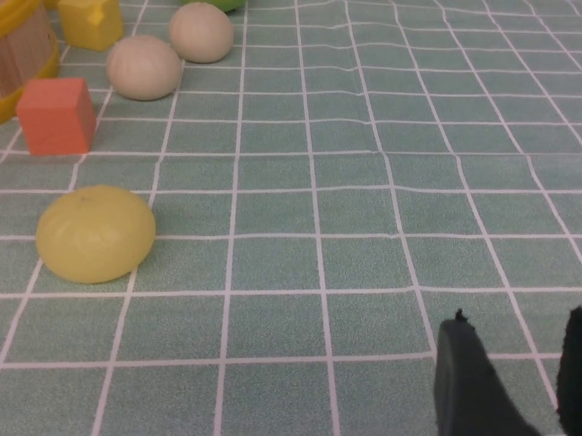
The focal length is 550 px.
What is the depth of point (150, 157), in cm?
34.8
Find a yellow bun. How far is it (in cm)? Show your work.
Location: (94, 237)
Endpoints: (95, 186), (95, 283)
Apparent span = 283 - 186 = 97 px
Actual span ≈ 4.7 cm
Depth = focal length · actual span / apparent span = 550 · 4.7 / 97 = 26.6 cm
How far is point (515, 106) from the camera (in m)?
0.41
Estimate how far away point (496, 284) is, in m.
0.28
